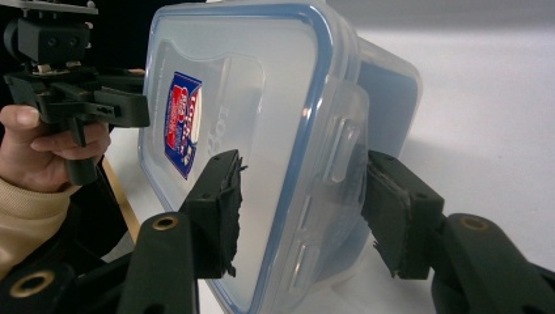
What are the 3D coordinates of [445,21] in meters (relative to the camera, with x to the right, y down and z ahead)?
(0.111, -0.089, 0.186)

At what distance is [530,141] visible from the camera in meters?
0.13

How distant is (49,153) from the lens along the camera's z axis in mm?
279

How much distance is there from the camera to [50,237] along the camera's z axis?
354mm

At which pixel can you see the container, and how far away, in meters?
(262, 98), 0.099 meters

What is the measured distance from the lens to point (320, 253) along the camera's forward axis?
3.63 inches

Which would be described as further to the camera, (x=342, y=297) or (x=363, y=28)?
(x=363, y=28)

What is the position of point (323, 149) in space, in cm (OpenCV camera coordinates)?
(1.3, -0.2, 7.7)

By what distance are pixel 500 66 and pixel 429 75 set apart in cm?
3.5

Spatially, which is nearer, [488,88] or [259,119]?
[259,119]

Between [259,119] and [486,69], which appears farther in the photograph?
[486,69]

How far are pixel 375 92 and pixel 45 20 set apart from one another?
0.28 meters

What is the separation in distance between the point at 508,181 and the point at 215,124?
14.1 cm

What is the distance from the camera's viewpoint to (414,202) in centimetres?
6.7

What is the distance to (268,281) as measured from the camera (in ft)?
0.28

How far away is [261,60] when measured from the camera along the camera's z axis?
100 mm

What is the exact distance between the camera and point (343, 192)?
0.09 meters

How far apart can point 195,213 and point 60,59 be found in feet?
0.89
